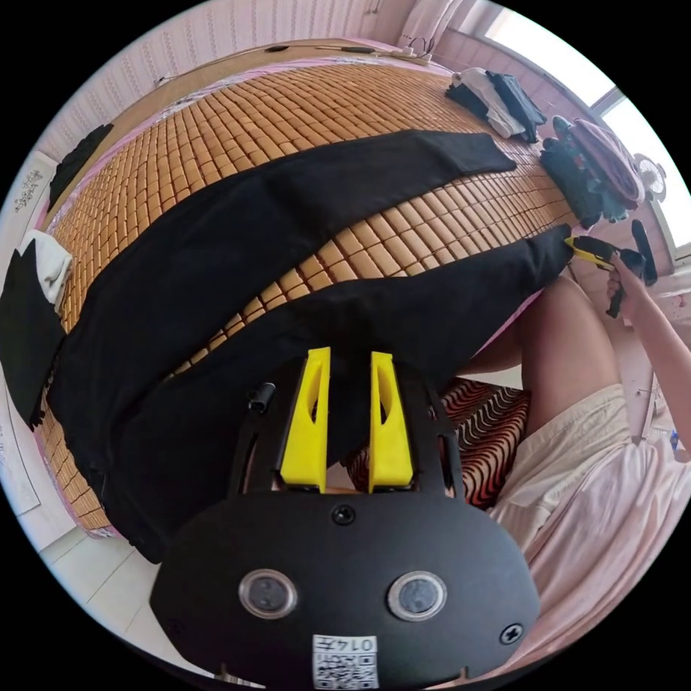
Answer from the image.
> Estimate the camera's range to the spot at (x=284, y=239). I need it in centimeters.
22.0
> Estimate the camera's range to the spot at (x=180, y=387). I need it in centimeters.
19.3
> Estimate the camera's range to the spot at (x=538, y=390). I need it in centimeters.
24.7
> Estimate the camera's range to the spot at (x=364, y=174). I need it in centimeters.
24.2
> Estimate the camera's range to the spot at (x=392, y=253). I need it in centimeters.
23.8
